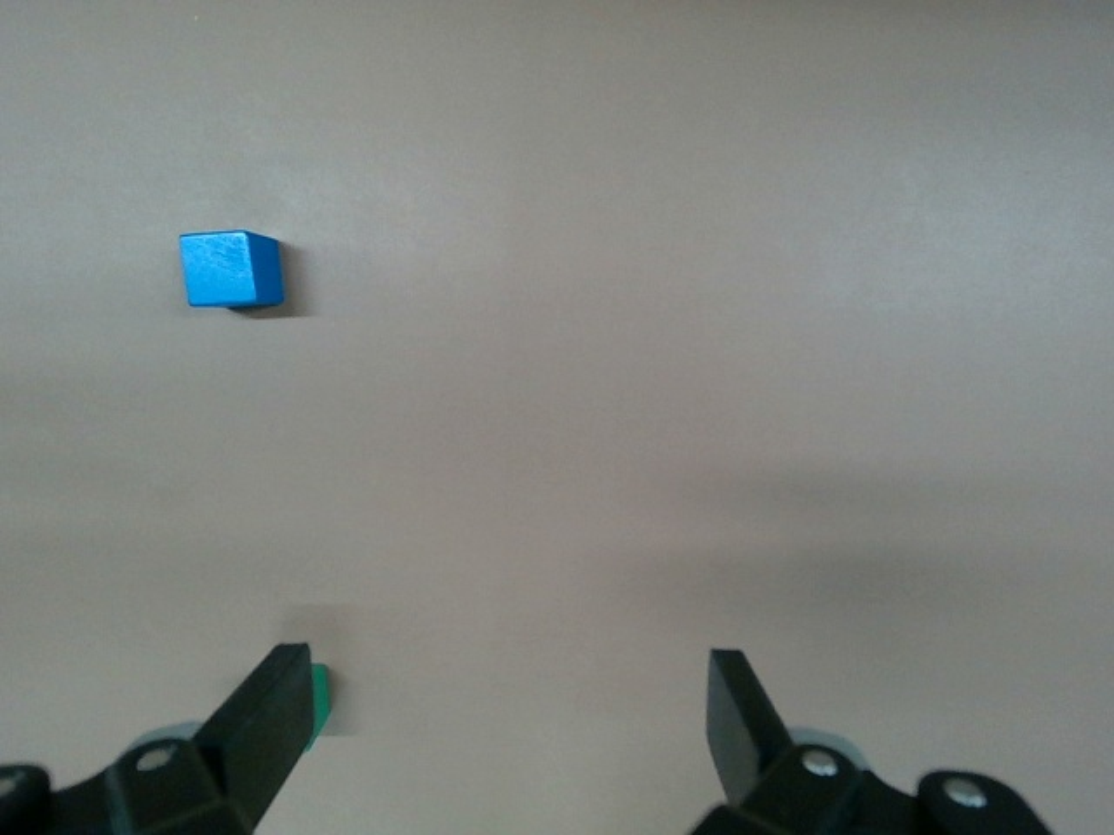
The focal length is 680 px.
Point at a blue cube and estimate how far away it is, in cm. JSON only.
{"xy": [234, 270], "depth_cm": 46.4}
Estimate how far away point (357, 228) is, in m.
0.51
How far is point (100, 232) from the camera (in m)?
0.51
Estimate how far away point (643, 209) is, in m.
0.51
